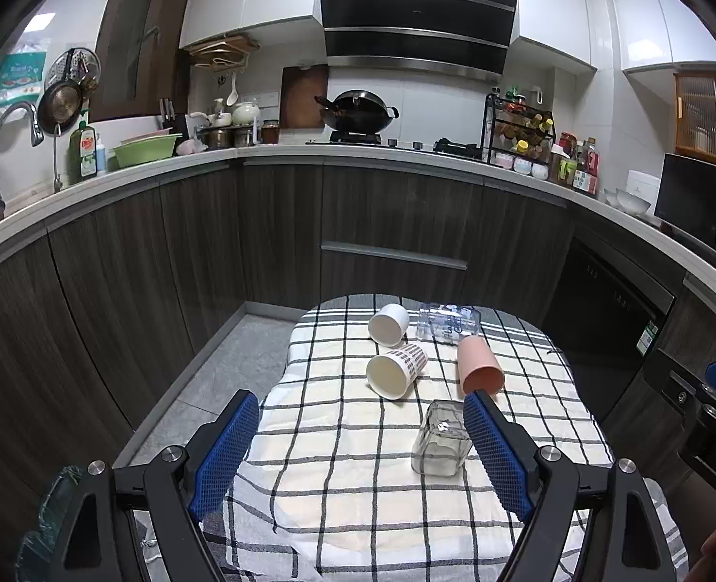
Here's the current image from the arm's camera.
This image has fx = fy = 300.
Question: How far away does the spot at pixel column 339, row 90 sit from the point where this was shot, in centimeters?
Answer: The spot at pixel column 339, row 90 sits about 138.6 centimeters away.

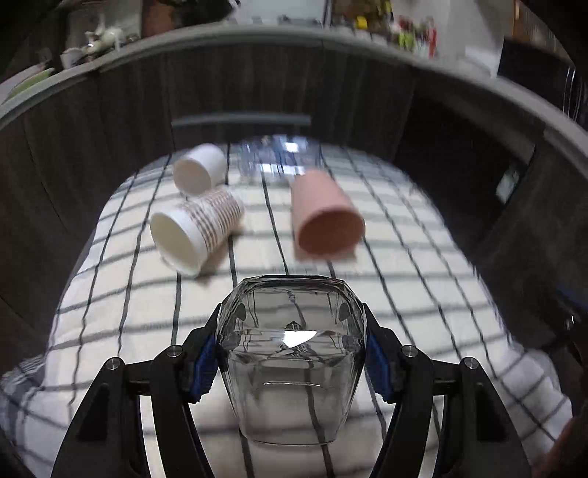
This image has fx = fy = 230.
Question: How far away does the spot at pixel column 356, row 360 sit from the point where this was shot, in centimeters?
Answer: The spot at pixel column 356, row 360 sits about 8.1 centimeters away.

